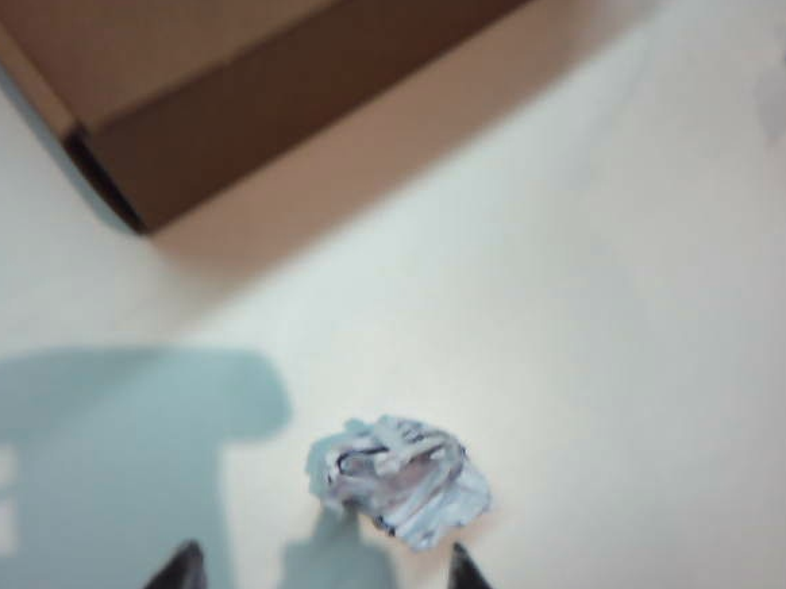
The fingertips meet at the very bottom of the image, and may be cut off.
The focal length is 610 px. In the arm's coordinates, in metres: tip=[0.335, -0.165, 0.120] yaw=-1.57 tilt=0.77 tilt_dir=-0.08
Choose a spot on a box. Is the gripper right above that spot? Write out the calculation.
Box: pixel (168, 96)
Spot straight below the gripper: (329, 528)
Error right in the image ≈ -0.039 m
Error up in the image ≈ 0.093 m
Image right, in the arm's axes = (cos(yaw), sin(yaw)) = (cos(-1.57), sin(-1.57)) = (0.001, -1.000)
Image up, in the arm's axes = (-sin(yaw), cos(yaw)) = (1.000, 0.001)
Move = error right × image right + error up × image up = -0.039 × (0.001, -1.000) + 0.093 × (1.000, 0.001) = (0.093, 0.039) m
New position = tip + move = (0.335, -0.165) + (0.093, 0.039) = (0.428, -0.126) m
Length of the move = √(0.093² + 0.039²) = 0.101 m
Lined up (within 0.02 m)? 0.101 ≥ 0.02, so no
